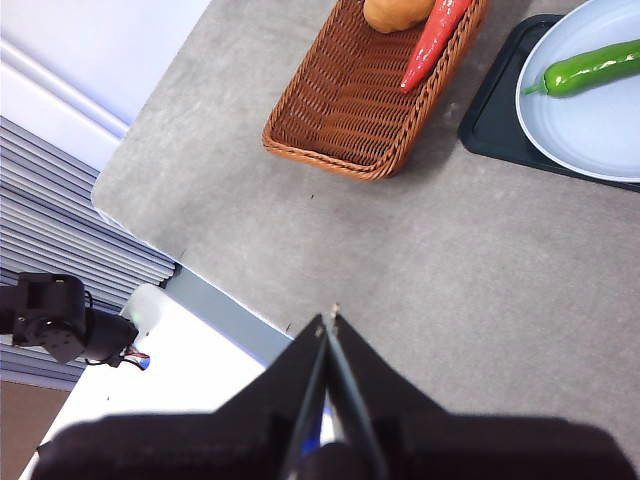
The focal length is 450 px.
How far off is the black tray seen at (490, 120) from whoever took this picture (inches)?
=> Close to 17.6 inches.
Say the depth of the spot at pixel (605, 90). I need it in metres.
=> The spot at pixel (605, 90) sits about 0.397 metres away.
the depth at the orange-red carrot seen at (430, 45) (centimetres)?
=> It's roughly 46.0 centimetres from the lens.
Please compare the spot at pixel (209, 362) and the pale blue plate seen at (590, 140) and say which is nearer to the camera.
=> It's the pale blue plate seen at (590, 140).
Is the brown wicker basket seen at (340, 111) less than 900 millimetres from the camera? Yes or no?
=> yes
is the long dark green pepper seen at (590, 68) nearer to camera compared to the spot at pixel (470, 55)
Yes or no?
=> yes
